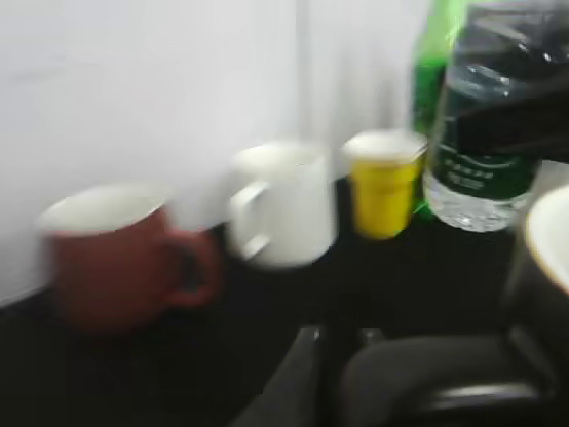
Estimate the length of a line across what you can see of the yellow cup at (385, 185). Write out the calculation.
Actual size ≈ 11.3 cm
Opposite edges: (383, 131), (388, 239)
Size in the image = √((388 − 383)² + (239 − 131)²) = 108 px
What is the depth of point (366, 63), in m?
0.635
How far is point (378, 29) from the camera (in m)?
0.634
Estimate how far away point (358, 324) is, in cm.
35.7
